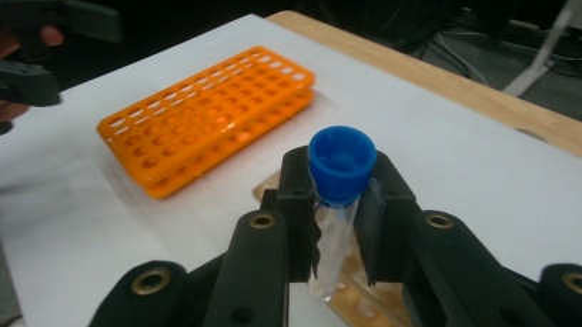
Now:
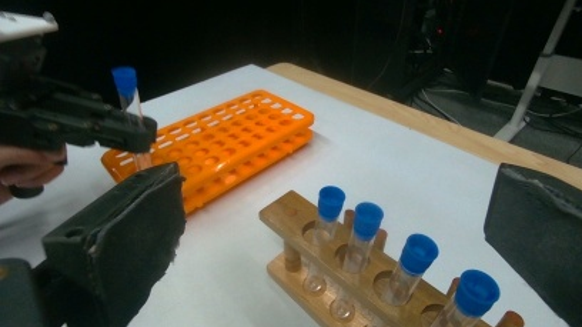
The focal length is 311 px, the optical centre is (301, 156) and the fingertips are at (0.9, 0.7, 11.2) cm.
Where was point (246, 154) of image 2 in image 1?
[244, 120]
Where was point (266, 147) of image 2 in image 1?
[264, 112]
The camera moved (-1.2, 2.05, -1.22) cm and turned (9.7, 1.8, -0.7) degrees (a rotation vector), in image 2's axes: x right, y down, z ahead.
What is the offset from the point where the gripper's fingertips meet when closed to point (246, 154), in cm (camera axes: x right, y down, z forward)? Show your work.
Match in image 1: (244, 120)
Lens distortion: small
Without the rotation = (244, 120) rotated by (-9.7, -1.8, 0.7) degrees = (234, 172)
Shift in y = 172 − 154 = 18 px
Pixels from centre = 172 − 156 = 16 px
Depth = (focal length × move down − pixels from centre × move ahead) ÷ shift = (311 × 2.05 − 16 × (-1.22)) ÷ 18 = (637.55 − (-19.52)) ÷ 18 = 657.07 ÷ 18 = 36.5 cm
Right of the camera = (x − centre x) × depth ÷ focal length = (246 − 301) × 36.5 ÷ 311 = -6.5 cm
Down from the camera = (y − centre y) × depth ÷ focal length = (154 − 156) × 36.5 ÷ 311 = -0.2 cm
Offset = (right, down, depth) − fingertips = (-6.5, -0.2, 36.5) − (0.9, 0.7, 11.2) = (-7.4, -0.9, 25.3) cm
Between the fingers? no
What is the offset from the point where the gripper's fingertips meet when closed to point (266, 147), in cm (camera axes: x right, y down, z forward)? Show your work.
Match in image 1: (264, 112)
Lens distortion: small
Without the rotation = (264, 112) rotated by (-9.7, -1.8, 0.7) degrees = (255, 164)
Shift in y = 164 − 147 = 17 px
Pixels from centre = 164 − 156 = 8 px
Depth = (focal length × move down − pixels from centre × move ahead) ÷ shift = (311 × 2.05 − 8 × (-1.22)) ÷ 17 = (637.55 − (-9.76)) ÷ 17 = 647.31 ÷ 17 = 38.1 cm
Right of the camera = (x − centre x) × depth ÷ focal length = (266 − 301) × 38.1 ÷ 311 = -4.3 cm
Down from the camera = (y − centre y) × depth ÷ focal length = (147 − 156) × 38.1 ÷ 311 = -1.1 cm
Offset = (right, down, depth) − fingertips = (-4.3, -1.1, 38.1) − (0.9, 0.7, 11.2) = (-5.2, -1.8, 26.9) cm
Between the fingers? no
